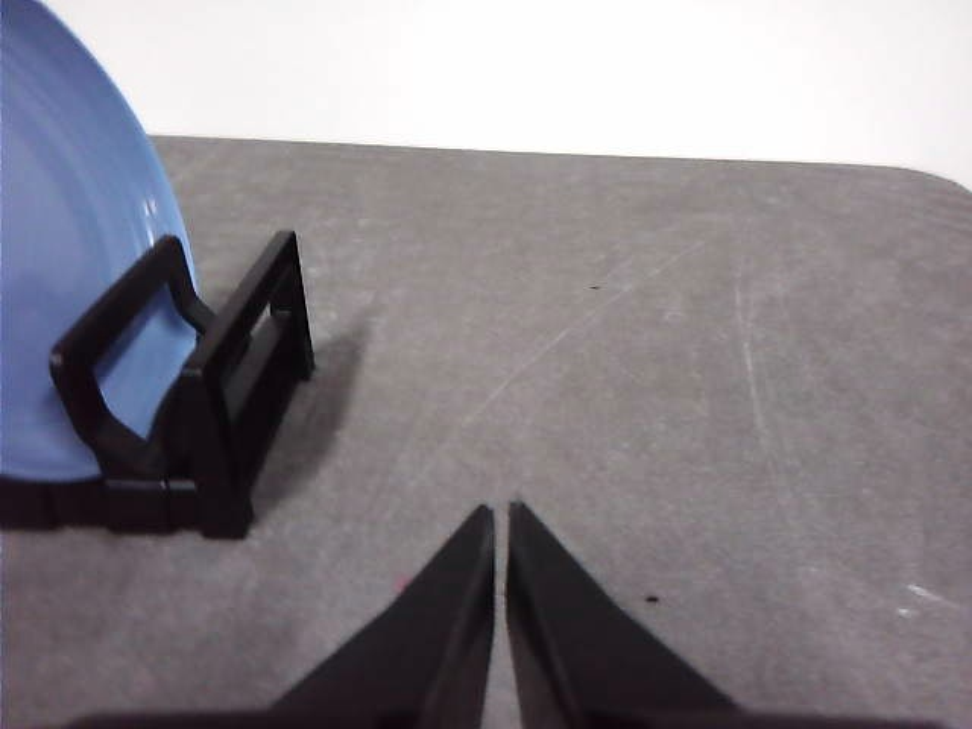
hmm, the blue plate at <78, 289>... left of my hand or right? Answer in a sentence.

I'd say left.

How far past the fingertips, in the pointing direction, is the blue plate at <78, 289>, in cm? Tell me briefly.

19.3 cm.

